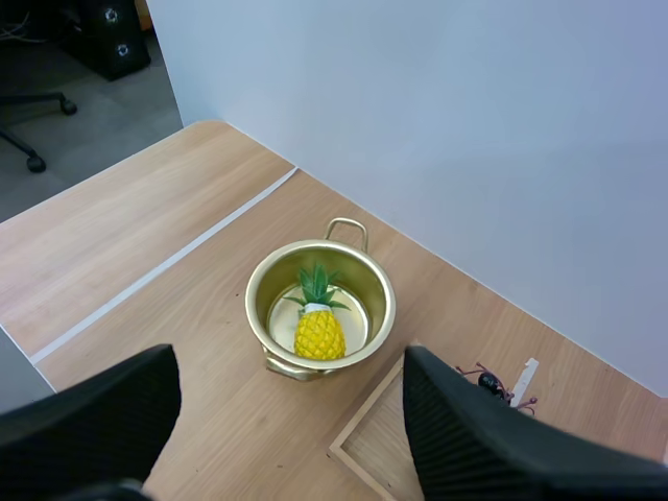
what depth is the point at [56, 453] at
A: 69 mm
B: 49 mm

A

Estimate the distance from the camera to the point at [306, 91].
A: 309 mm
B: 172 mm
C: 1002 mm
D: 557 mm

D

Please identify which of the point at [94, 358] and the point at [401, 169] is nearest the camera.
A: the point at [94, 358]
B: the point at [401, 169]

A

Is the point at [136, 41] or the point at [419, 440] the nearer one?
A: the point at [419, 440]
B: the point at [136, 41]

A

